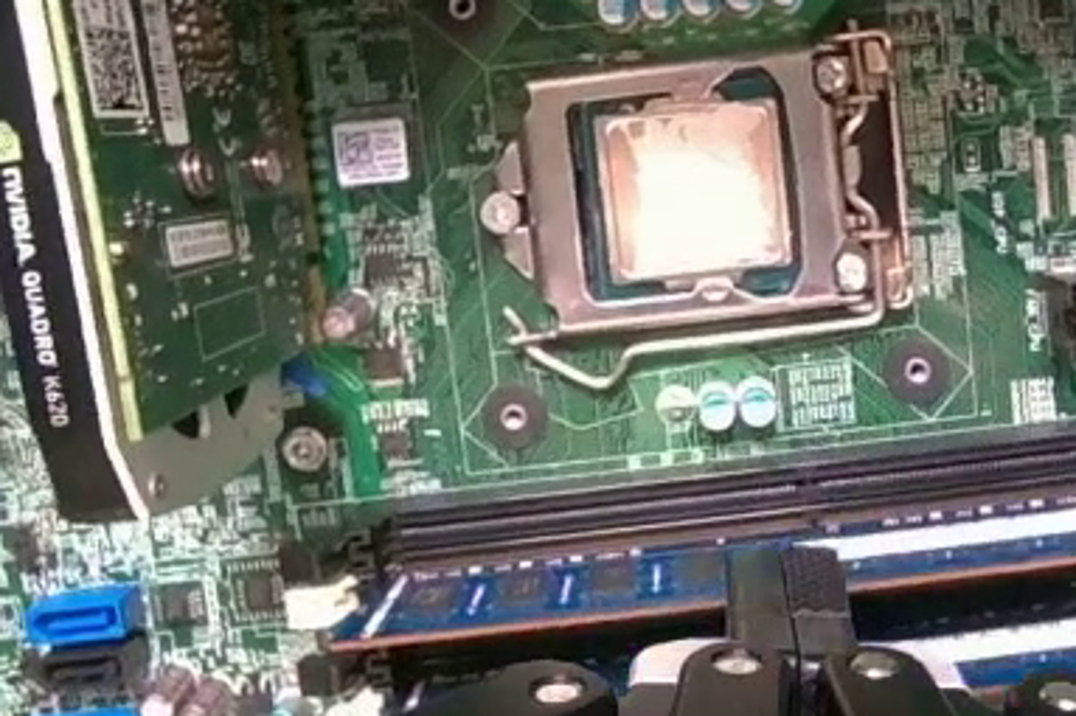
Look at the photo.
the processor socket at pixel [723, 192] maximum length: 7.6 cm
the processor socket at pixel [723, 192] - width: 4.7 cm
